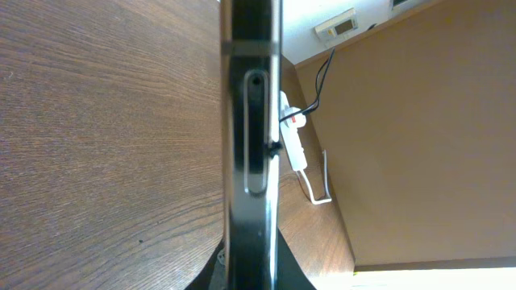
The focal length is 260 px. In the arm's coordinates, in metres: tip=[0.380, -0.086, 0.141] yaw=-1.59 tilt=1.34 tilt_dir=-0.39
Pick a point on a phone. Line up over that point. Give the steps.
Phone: at (250, 16)
Going straight down, the gripper lands at: (43, 284)
Offset right in the picture ≈ -0.060 m, after correcting for the viewing angle (in raw pixels, the point is right of the landing spot)
Offset up in the picture ≈ 0.019 m
Picture right, in the arm's axes = (cos(yaw), sin(yaw)) = (cos(-1.59), sin(-1.59)) = (-0.019, -1.000)
Picture up, in the arm's axes = (-sin(yaw), cos(yaw)) = (1.000, -0.019)
Move = offset right * picture right + offset up * picture up = -0.060 * (-0.019, -1.000) + 0.019 * (1.000, -0.019) = (0.020, 0.060) m
Goal = tip + move = (0.380, -0.086) + (0.020, 0.060) = (0.400, -0.026) m
Distance to move = sqrt(0.020^2 + 0.060^2) = 0.063 m
Lined up already (within 0.02 m)? 0.063 >= 0.02, so no
